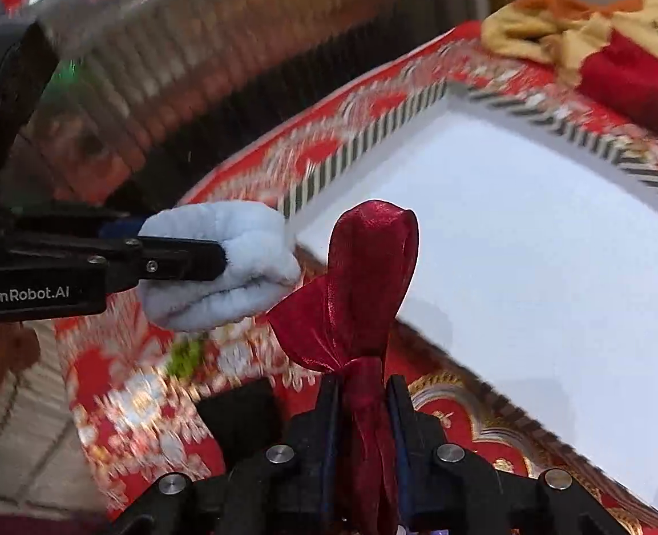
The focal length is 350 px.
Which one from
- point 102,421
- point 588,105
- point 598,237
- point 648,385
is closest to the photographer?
point 648,385

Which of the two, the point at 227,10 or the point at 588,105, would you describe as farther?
the point at 227,10

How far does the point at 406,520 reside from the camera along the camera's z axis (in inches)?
2.39

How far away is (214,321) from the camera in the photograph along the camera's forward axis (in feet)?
0.538

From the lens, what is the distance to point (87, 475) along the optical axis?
0.205 m

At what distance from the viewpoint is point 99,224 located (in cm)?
15.5

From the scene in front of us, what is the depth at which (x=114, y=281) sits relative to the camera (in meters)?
0.114

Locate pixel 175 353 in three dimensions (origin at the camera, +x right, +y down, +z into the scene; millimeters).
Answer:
(-117, 63, 242)

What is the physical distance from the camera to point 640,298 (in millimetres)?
169

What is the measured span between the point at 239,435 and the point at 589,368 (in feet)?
0.691

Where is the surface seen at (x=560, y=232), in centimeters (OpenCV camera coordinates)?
(16.7, -2.9, 21.5)

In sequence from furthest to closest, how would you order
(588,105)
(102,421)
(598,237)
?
(588,105), (102,421), (598,237)

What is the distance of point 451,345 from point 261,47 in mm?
453

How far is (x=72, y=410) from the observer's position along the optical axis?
9.63 inches

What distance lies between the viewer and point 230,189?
0.348 m

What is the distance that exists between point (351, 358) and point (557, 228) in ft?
0.664

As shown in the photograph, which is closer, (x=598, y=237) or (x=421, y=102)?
(x=598, y=237)

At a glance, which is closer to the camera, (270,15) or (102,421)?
(102,421)

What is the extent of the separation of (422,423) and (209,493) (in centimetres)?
5.8

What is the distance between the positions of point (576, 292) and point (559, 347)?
0.043m

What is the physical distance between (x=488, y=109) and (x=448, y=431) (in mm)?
282

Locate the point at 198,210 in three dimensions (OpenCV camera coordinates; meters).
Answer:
(-0.065, -0.029, 0.166)

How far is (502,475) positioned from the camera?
0.064 meters
